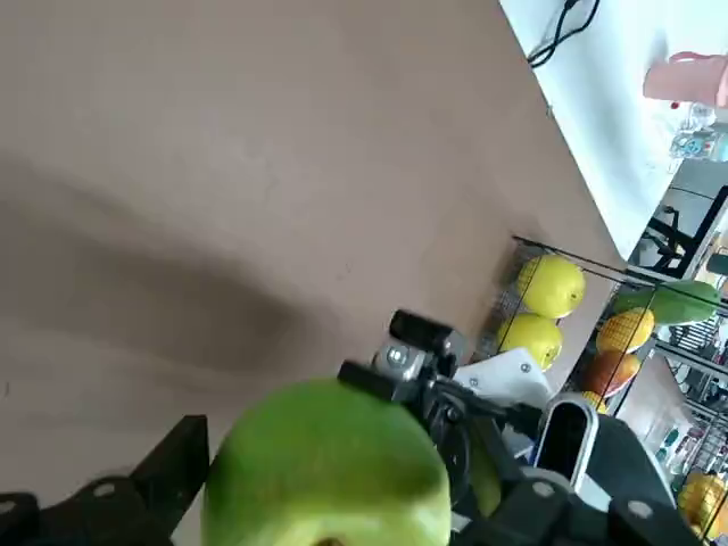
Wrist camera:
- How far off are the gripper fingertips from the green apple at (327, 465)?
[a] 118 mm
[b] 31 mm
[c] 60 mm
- [b] 31 mm
